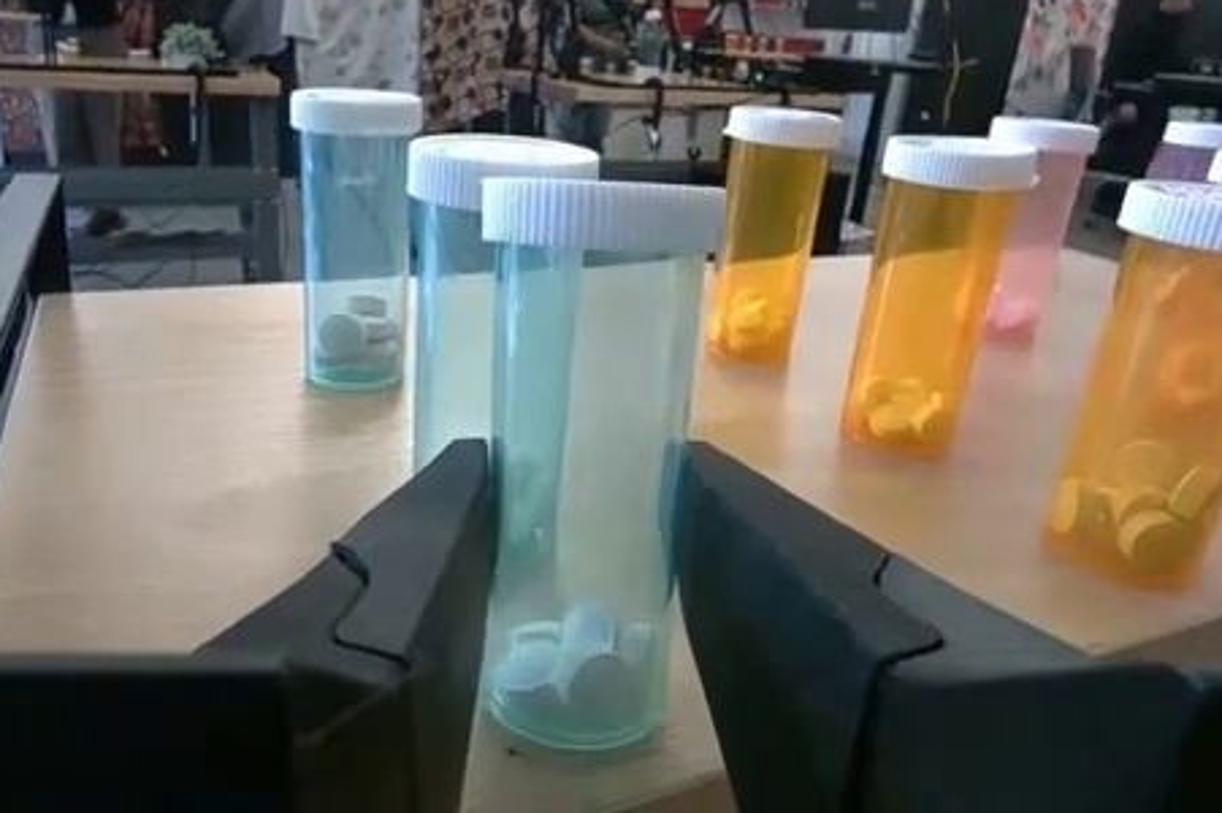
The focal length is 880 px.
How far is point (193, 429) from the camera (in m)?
0.170
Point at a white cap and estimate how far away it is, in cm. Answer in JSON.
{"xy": [451, 161], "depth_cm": 11.5}
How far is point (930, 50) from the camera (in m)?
3.958
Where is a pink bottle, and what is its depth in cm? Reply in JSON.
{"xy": [1066, 139], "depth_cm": 24.1}
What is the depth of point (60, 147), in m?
2.748
